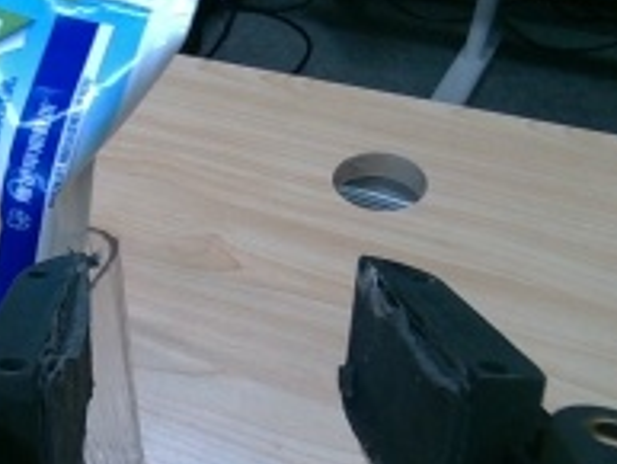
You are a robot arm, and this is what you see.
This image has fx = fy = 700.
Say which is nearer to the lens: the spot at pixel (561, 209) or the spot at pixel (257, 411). spot at pixel (257, 411)
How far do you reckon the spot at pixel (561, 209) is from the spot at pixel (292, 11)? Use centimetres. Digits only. 159
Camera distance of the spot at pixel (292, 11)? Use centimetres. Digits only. 187
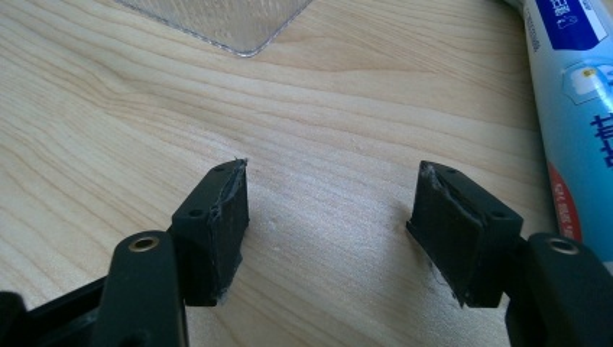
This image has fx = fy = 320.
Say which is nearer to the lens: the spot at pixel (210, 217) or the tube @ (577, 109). spot at pixel (210, 217)
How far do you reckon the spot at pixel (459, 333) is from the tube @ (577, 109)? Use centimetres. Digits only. 7
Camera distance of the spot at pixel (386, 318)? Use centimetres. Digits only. 9
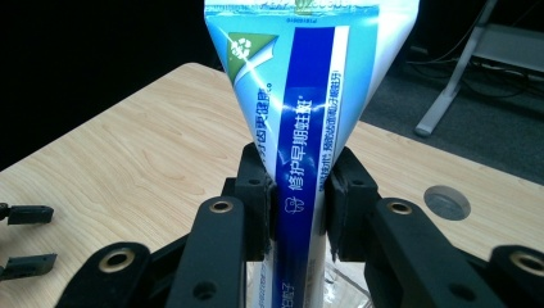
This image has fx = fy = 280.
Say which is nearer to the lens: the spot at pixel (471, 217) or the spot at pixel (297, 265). spot at pixel (297, 265)
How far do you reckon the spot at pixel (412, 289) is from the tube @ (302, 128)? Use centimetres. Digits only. 5
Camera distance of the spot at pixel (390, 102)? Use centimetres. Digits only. 146
